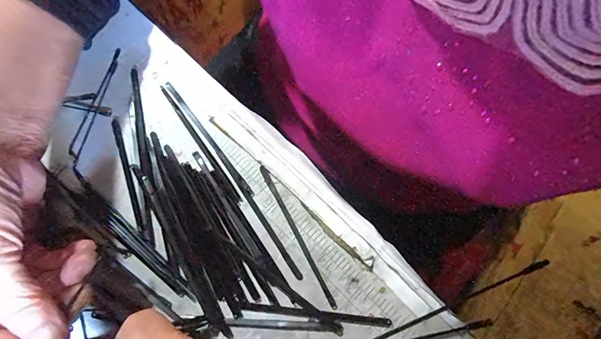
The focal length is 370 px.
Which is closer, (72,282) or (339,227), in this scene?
(72,282)

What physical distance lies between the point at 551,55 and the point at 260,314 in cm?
20.4

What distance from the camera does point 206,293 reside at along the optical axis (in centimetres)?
23.0

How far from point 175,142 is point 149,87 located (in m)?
0.046

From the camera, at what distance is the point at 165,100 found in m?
0.260

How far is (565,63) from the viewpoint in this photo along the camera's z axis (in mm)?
161

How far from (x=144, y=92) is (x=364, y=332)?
217mm

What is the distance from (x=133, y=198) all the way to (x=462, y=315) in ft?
0.728

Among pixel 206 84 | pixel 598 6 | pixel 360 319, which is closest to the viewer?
pixel 598 6

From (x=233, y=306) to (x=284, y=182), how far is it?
3.28 inches

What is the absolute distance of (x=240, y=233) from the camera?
0.239 meters

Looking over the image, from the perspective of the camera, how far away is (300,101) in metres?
0.323

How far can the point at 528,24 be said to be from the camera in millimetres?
158

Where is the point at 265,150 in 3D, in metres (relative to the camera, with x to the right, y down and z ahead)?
(-0.024, -0.013, 0.250)

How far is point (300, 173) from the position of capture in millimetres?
248

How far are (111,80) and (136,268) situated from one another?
13.3 centimetres

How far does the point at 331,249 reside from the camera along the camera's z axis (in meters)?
0.238

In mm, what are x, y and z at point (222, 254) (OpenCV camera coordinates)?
(-49, 54, 234)

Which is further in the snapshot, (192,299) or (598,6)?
(192,299)

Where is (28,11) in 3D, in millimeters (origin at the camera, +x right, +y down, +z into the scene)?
(-147, -85, 200)

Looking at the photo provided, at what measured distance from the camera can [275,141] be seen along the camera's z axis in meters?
0.253

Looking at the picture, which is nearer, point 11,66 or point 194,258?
point 11,66

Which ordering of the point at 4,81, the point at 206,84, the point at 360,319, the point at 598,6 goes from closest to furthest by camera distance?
the point at 598,6 → the point at 4,81 → the point at 360,319 → the point at 206,84
